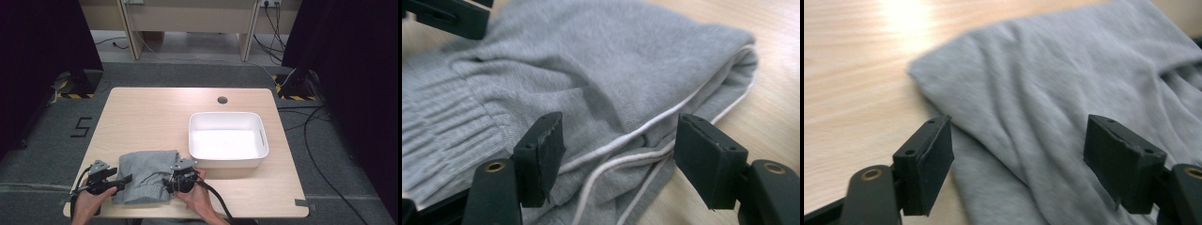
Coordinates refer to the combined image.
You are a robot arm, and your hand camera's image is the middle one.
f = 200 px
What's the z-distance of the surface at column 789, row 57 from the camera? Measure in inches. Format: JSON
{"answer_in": 5.7}
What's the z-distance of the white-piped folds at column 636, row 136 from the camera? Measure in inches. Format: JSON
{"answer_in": 3.8}
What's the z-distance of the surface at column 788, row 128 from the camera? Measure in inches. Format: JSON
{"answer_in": 4.7}
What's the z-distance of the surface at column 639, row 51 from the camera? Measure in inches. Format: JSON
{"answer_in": 6.1}
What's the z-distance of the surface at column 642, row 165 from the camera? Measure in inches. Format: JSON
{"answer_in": 3.8}
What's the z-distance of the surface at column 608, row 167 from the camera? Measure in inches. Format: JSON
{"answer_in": 3.6}
